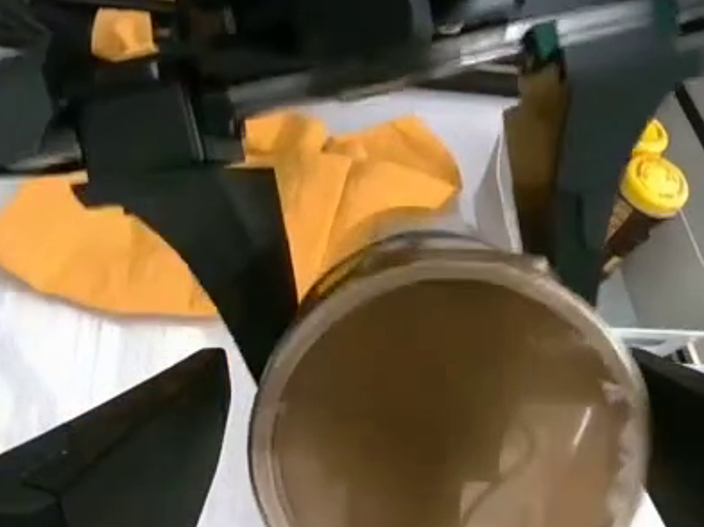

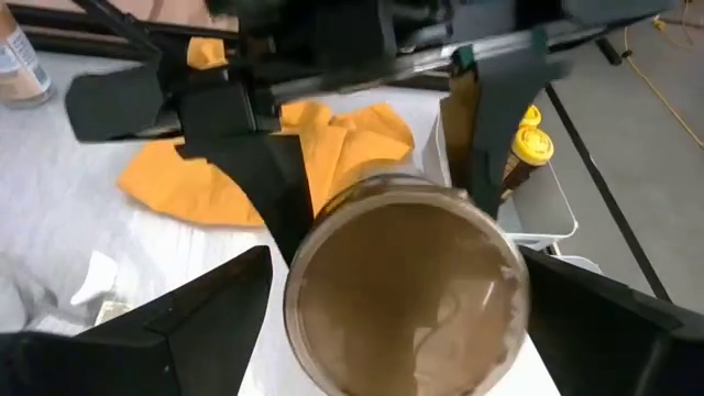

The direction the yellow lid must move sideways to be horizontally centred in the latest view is left.
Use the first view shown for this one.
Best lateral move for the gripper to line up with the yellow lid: right.
